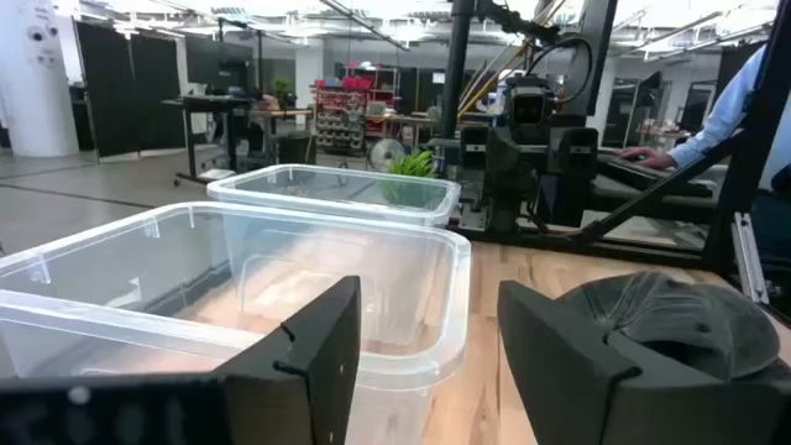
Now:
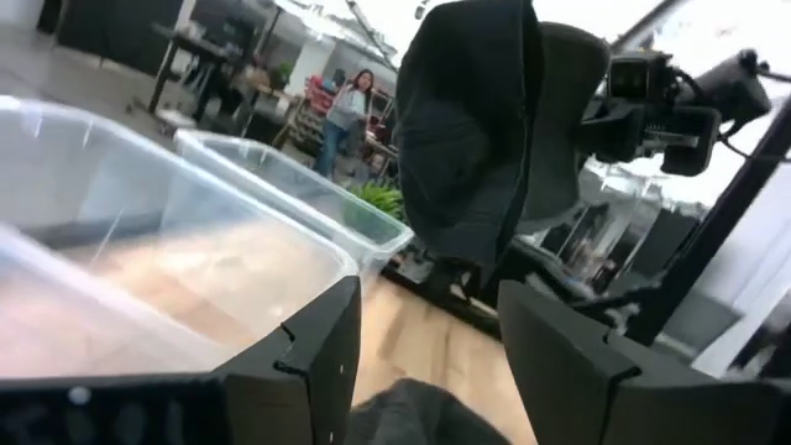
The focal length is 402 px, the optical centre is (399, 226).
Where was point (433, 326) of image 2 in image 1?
[512, 266]
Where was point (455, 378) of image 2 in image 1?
hidden
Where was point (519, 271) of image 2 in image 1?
[583, 179]
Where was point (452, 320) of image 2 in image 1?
[531, 253]
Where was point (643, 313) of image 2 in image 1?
[734, 167]
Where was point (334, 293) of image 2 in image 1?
on the gripper
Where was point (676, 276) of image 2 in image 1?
[759, 112]
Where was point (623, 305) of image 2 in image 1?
[708, 168]
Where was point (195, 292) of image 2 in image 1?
[278, 317]
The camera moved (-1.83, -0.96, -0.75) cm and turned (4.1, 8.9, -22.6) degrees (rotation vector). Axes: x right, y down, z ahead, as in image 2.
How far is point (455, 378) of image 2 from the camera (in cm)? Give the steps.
Match in image 1: hidden, so can't triangulate
Estimated depth ≈ 50.6 cm
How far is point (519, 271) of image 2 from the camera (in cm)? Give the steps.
Match in image 1: (583, 179)
Lens distortion: small
Corrected for the turn = (583, 179) rotated by (-4.1, -8.9, 22.6) degrees = (512, 267)
Shift in x = 512 - 519 = -7 px, too small to triangulate
Estimated depth ≈ 103.7 cm
